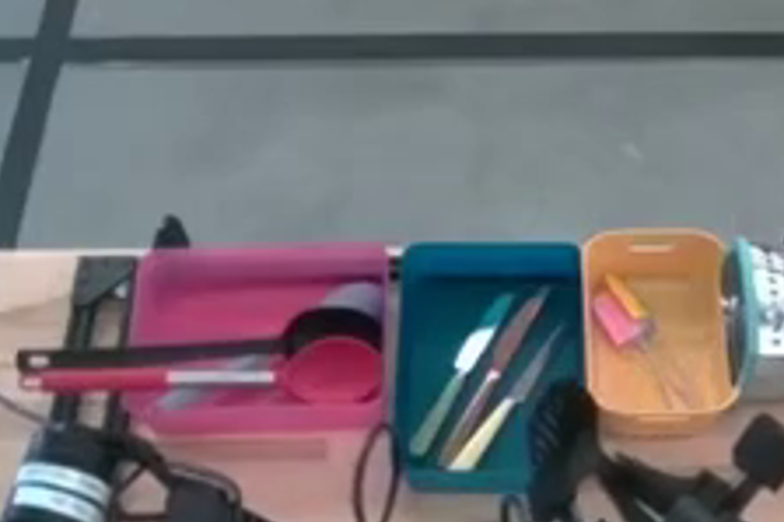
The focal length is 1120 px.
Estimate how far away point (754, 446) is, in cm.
71.5
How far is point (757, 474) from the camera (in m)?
0.716
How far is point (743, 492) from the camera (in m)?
0.738
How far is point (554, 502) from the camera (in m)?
0.829
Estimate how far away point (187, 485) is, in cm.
71.0
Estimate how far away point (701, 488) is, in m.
0.735
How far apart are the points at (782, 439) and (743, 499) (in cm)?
5.0
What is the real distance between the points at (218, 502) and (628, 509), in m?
0.273
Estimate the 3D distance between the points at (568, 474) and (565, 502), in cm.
2.1
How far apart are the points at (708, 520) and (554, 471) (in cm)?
18.7
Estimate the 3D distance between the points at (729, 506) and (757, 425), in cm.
6.0
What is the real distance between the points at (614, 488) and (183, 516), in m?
0.288
